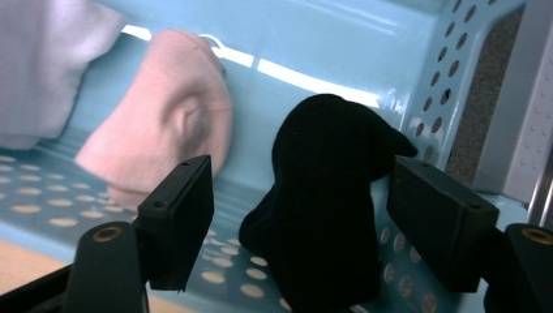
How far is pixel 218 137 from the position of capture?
6.15 inches

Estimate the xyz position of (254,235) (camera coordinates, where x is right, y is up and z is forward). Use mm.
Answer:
(-10, -37, 133)

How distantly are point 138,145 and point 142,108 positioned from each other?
0.052ft

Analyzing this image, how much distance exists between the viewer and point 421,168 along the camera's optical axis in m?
0.09

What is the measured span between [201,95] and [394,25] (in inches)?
5.17

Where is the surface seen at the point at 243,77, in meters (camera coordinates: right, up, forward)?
(-0.021, 0.050, 0.180)

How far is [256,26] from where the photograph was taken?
18.2cm

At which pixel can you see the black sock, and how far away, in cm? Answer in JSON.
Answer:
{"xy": [322, 201], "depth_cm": 11.9}

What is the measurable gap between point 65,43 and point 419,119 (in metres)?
0.20

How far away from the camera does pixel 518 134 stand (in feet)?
0.30

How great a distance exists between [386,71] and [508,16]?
0.223 feet

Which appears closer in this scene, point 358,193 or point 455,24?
point 358,193

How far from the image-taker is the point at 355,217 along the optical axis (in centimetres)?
12.0

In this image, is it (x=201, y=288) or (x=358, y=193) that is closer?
(x=201, y=288)

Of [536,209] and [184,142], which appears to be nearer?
[536,209]

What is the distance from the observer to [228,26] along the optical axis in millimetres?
182

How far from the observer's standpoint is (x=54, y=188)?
139mm

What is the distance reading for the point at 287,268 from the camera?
0.379 ft
